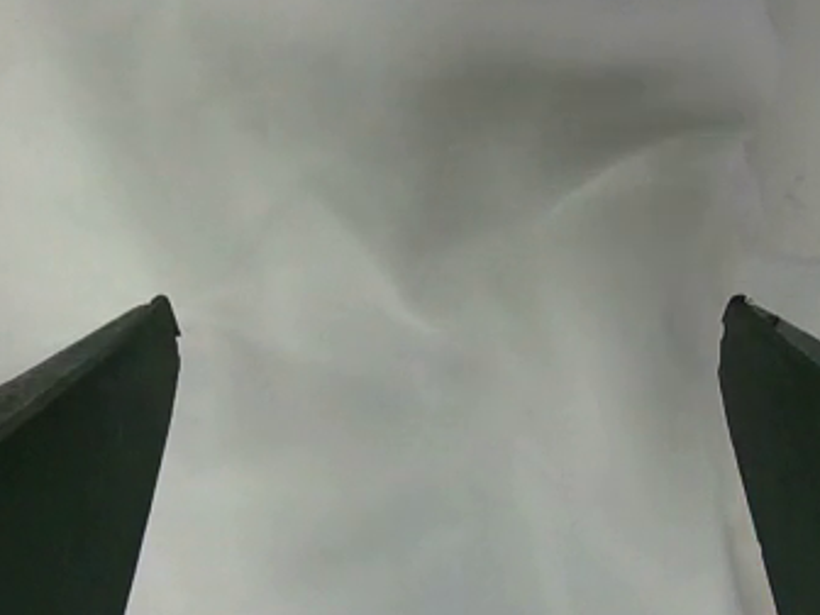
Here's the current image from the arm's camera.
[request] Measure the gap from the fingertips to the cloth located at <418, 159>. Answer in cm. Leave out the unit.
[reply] 4.2
